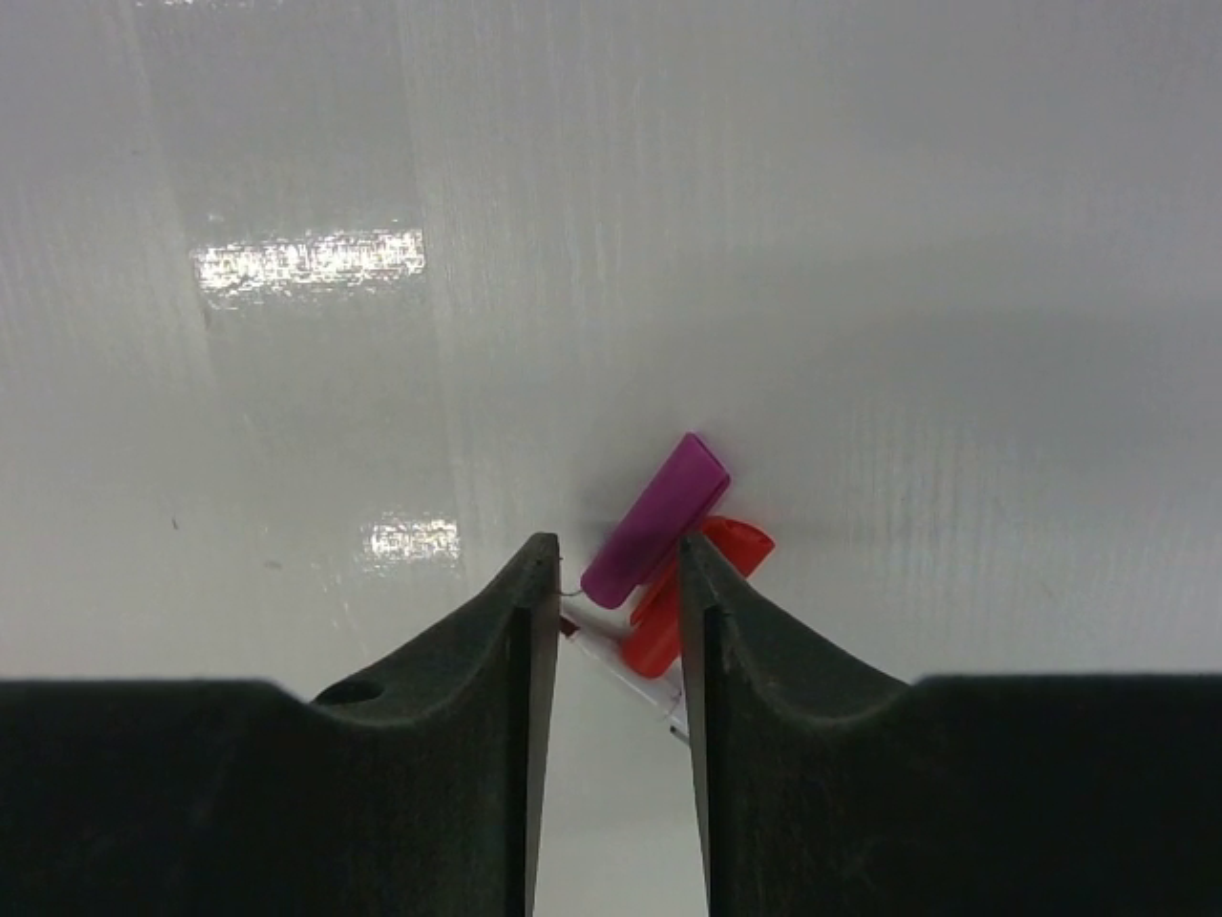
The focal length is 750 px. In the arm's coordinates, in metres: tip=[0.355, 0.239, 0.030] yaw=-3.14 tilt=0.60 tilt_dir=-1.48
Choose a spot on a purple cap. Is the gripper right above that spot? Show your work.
Purple cap: pixel (653, 518)
Where the gripper would land: (621, 530)
Offset right in the image ≈ 0.007 m
Offset up in the image ≈ 0.003 m
Image right, in the arm's axes = (cos(yaw), sin(yaw)) = (cos(-3.14), sin(-3.14)) = (-1.000, -0.002)
Image up, in the arm's axes = (-sin(yaw), cos(yaw)) = (0.002, -1.000)
Move = offset right × image right + offset up × image up = 0.007 × (-1.000, -0.002) + 0.003 × (0.002, -1.000) = (-0.007, -0.003) m
New position = tip + move = (0.355, 0.239) + (-0.007, -0.003) = (0.348, 0.236) m
Distance to move = √((-0.007)² + (-0.003)²) = 0.008 m
Lined up (within 0.02 m)? 0.008 < 0.02, so yes
